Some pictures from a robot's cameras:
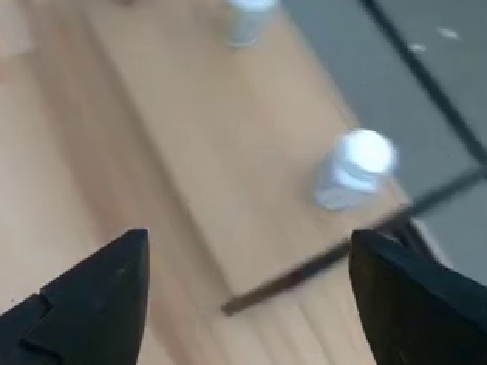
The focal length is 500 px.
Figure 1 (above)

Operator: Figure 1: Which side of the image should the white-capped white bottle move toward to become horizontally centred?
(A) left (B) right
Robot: (A) left
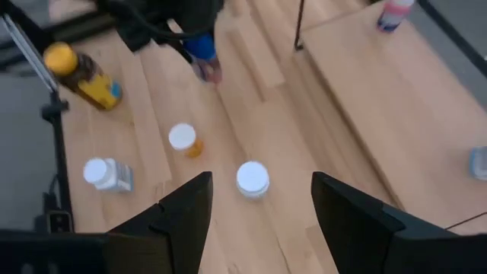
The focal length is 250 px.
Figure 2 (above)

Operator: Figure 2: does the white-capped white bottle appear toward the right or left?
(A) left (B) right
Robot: (A) left
